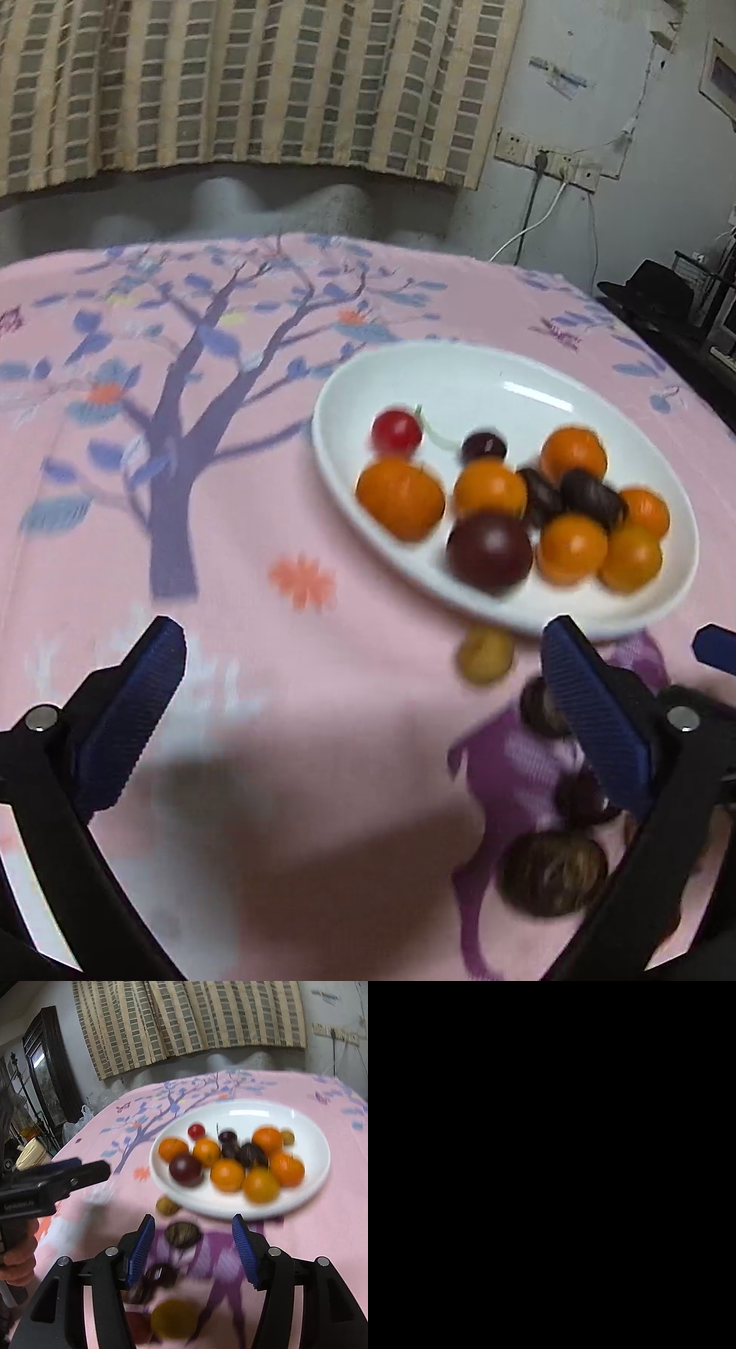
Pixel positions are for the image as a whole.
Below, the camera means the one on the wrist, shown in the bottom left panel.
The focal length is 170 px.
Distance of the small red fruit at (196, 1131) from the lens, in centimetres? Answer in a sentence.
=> Seen from the camera, the small red fruit at (196, 1131) lies at a depth of 27.6 centimetres.
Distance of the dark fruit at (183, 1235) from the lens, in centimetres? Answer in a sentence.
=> Seen from the camera, the dark fruit at (183, 1235) lies at a depth of 15.9 centimetres.
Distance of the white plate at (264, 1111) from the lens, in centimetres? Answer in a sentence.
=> Seen from the camera, the white plate at (264, 1111) lies at a depth of 28.8 centimetres.
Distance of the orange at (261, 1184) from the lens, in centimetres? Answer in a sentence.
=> Seen from the camera, the orange at (261, 1184) lies at a depth of 15.4 centimetres.
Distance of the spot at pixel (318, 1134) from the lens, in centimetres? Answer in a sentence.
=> Seen from the camera, the spot at pixel (318, 1134) lies at a depth of 19.3 centimetres.
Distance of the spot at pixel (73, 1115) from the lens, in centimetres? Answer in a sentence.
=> Seen from the camera, the spot at pixel (73, 1115) lies at a depth of 133.2 centimetres.
